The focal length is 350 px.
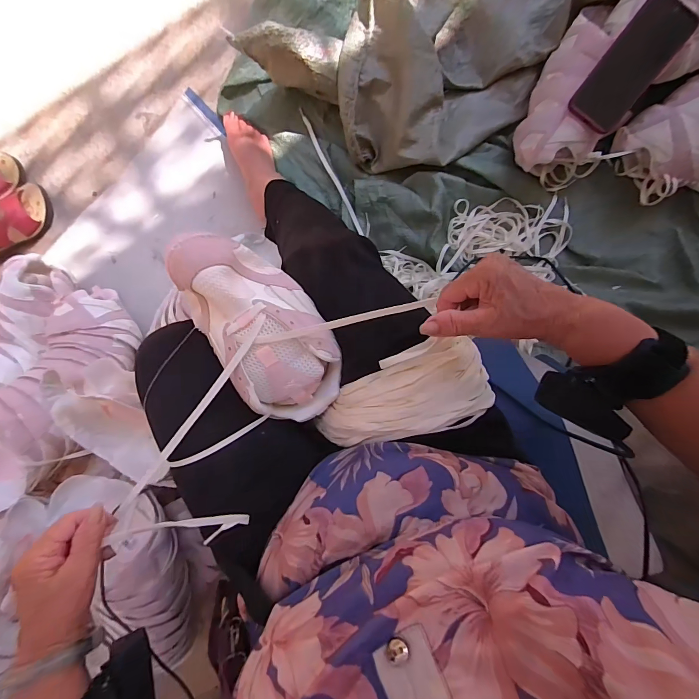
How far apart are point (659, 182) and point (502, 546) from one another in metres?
0.750

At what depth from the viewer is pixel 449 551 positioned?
22.3 cm

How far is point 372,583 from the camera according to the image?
225 mm

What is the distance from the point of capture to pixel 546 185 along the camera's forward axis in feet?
2.275

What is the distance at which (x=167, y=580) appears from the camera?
59.5 centimetres

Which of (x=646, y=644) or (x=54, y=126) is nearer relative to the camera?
(x=646, y=644)

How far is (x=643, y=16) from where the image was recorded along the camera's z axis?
50.4 centimetres

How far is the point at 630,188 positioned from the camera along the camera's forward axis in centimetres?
69.1

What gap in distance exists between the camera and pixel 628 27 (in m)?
0.517

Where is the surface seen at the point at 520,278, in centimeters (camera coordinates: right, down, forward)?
(13.6, -5.6, 27.7)

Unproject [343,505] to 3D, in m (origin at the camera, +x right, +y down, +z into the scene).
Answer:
(-0.005, 0.139, 0.310)

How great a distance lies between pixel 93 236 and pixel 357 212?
55.5cm

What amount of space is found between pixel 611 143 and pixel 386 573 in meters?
0.803

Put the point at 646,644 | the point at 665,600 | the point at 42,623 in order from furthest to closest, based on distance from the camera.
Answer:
1. the point at 42,623
2. the point at 665,600
3. the point at 646,644

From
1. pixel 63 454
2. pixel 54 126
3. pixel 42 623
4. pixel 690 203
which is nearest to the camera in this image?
pixel 42 623

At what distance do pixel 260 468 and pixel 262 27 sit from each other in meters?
0.649

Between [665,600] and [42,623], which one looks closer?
[665,600]

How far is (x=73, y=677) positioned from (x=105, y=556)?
9.1 cm

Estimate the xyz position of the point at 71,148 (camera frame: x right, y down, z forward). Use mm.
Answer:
(-577, -417, 739)

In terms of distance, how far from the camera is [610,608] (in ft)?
0.554

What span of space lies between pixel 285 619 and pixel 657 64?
832mm

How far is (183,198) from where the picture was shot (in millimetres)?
723

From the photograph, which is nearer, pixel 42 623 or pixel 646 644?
pixel 646 644
